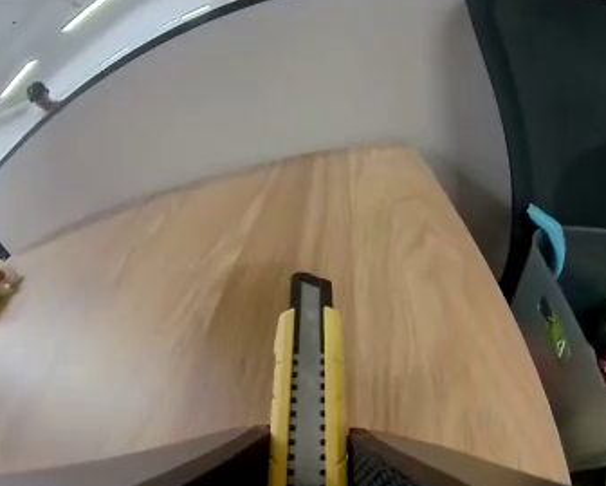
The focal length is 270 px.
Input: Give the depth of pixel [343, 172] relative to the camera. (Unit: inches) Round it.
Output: 14 inches
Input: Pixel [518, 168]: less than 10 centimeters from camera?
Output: Nope
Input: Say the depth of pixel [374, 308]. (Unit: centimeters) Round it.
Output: 17 centimeters
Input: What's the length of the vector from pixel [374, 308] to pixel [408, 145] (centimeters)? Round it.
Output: 35 centimeters
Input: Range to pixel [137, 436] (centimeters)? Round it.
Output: 13 centimeters
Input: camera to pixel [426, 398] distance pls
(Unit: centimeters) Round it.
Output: 11 centimeters
